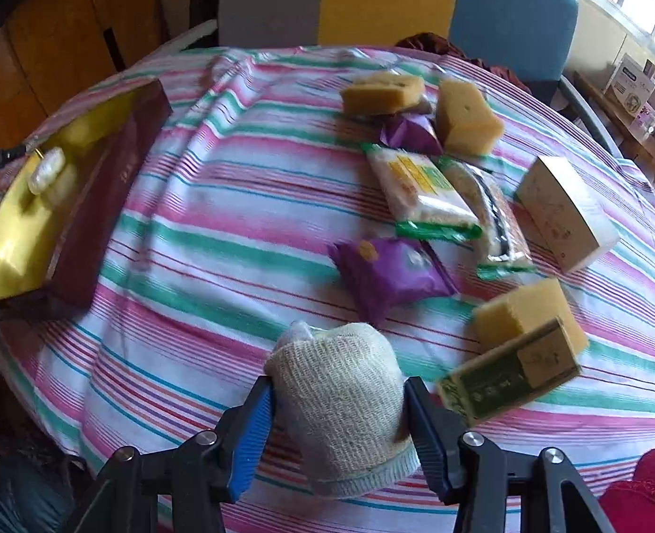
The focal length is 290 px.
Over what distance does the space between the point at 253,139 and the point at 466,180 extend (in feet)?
0.612

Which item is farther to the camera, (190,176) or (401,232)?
(190,176)

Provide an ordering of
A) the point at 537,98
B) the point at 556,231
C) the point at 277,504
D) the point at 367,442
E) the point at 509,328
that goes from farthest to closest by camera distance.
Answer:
the point at 537,98, the point at 556,231, the point at 509,328, the point at 277,504, the point at 367,442

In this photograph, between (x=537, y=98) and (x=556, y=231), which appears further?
(x=537, y=98)

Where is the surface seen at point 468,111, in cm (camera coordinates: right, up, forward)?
(12.6, 14.7, 21.7)

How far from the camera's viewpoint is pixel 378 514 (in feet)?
0.360

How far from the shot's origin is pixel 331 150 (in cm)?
23.9

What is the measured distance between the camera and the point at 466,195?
0.652 feet

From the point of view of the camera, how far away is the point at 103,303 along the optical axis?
174 millimetres

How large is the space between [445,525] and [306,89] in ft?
1.350

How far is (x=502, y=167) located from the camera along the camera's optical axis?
0.247 meters

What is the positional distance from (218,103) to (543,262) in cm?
35.2

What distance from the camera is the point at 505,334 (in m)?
0.140

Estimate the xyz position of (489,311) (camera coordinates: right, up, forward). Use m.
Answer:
(0.095, -0.024, 0.150)

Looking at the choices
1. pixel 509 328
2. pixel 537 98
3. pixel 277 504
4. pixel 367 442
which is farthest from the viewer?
pixel 537 98

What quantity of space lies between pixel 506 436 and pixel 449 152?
9.59 inches

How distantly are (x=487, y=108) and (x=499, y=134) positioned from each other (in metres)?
0.028

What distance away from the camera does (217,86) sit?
289 mm

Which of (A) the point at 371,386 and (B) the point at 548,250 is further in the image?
(B) the point at 548,250

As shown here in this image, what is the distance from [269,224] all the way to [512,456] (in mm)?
189

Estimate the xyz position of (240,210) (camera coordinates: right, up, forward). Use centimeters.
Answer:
(-6.4, 4.2, 20.4)

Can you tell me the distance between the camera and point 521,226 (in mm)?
211

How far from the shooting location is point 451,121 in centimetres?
21.7
